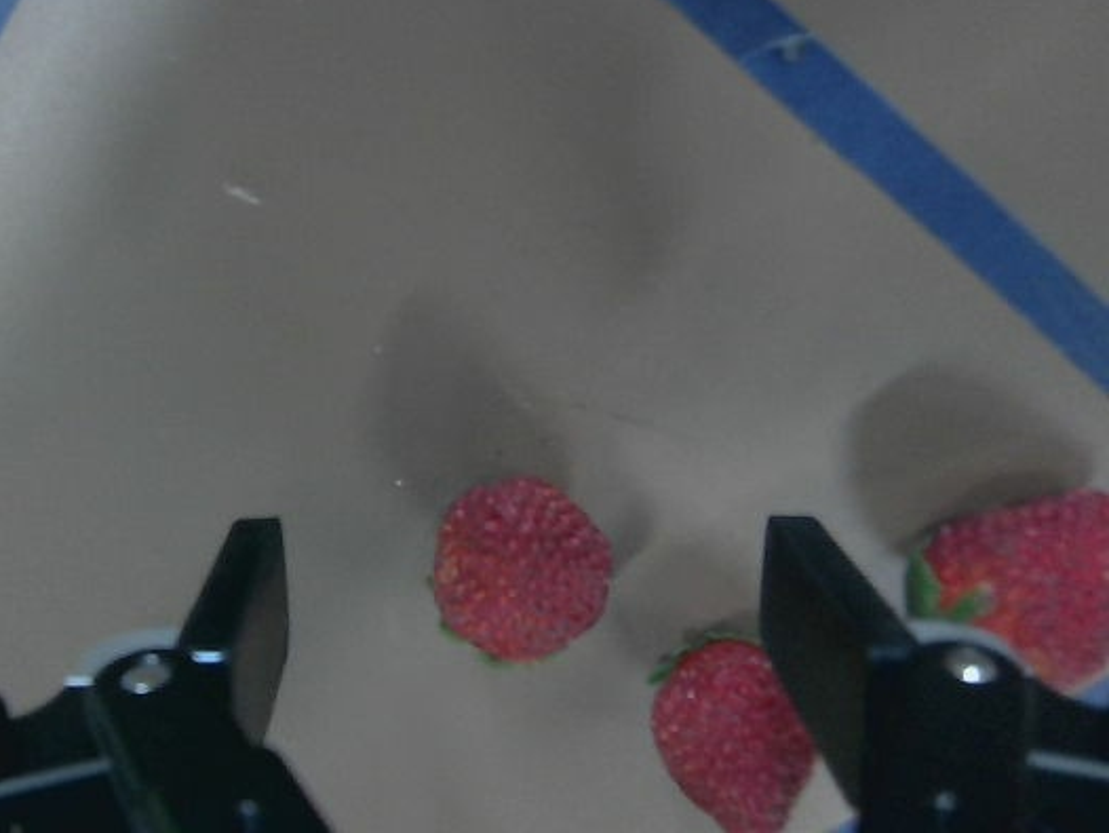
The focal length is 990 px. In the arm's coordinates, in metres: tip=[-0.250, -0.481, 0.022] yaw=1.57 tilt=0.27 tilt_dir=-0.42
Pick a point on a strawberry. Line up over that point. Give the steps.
Strawberry: at (521, 559)
Going straight down, the gripper lands at: (521, 555)
Error right in the image ≈ 0.001 m
Error up in the image ≈ -0.001 m
Image right, in the arm's axes = (cos(yaw), sin(yaw)) = (cos(1.57), sin(1.57)) = (0.001, 1.000)
Image up, in the arm's axes = (-sin(yaw), cos(yaw)) = (-1.000, 0.001)
Move = error right × image right + error up × image up = 0.001 × (0.001, 1.000) + (-0.001) × (-1.000, 0.001) = (0.001, 0.001) m
New position = tip + move = (-0.250, -0.481) + (0.001, 0.001) = (-0.249, -0.480) m
Distance to move = √(0.001² + 0.001²) = 0.001 m
Lined up before the move (within 0.02 m)? 0.001 < 0.02, so yes
